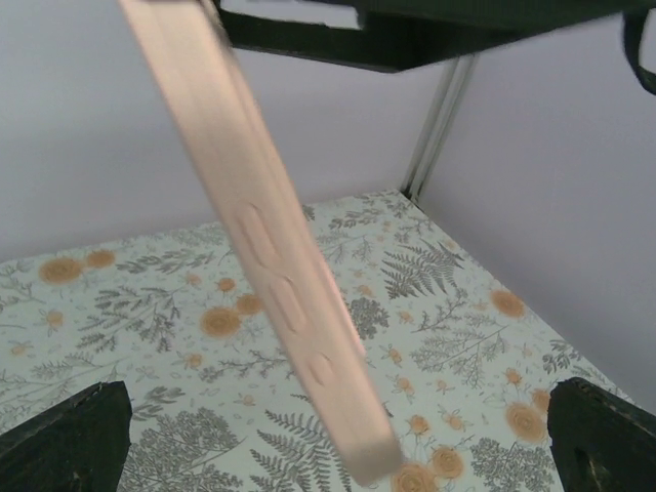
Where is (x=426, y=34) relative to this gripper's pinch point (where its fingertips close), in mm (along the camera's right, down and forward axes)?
(29, -101, 43)

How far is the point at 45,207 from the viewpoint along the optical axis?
0.47 meters

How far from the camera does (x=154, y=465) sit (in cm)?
34.3

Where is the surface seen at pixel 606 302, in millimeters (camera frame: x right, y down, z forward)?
(353, 72, 557)

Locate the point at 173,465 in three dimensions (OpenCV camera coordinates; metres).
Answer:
(-0.121, 0.172, 0.346)

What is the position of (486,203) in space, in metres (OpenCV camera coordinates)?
(0.241, -0.065, 0.673)

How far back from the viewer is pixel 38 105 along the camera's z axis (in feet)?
1.31

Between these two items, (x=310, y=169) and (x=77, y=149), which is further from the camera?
(x=310, y=169)

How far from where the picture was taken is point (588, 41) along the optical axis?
1.674ft

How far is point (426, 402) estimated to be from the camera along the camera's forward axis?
438 mm

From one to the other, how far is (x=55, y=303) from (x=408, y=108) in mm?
519

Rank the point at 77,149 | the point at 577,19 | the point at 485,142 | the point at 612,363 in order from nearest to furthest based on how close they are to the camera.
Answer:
1. the point at 577,19
2. the point at 77,149
3. the point at 612,363
4. the point at 485,142

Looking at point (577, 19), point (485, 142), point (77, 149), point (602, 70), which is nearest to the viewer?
point (577, 19)

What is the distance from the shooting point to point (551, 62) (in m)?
0.55

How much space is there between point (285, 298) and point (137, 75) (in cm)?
42.9

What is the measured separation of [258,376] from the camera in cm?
42.3

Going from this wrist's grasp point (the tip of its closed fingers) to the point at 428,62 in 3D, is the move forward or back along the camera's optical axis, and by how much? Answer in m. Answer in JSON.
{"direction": "forward", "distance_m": 0.049}

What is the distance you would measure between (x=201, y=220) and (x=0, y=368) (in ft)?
0.89

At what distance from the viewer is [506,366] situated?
49.6cm

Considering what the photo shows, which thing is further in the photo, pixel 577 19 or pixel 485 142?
pixel 485 142

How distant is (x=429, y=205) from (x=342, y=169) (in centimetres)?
18.8

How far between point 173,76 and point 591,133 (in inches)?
23.02

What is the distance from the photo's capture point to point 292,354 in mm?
82

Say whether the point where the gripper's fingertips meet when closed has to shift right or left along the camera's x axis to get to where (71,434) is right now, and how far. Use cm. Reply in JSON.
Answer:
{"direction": "left", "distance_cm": 4.6}

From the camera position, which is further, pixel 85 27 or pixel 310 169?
pixel 310 169

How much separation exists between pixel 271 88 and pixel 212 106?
47.6 cm

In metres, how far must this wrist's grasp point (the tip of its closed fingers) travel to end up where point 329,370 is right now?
0.02
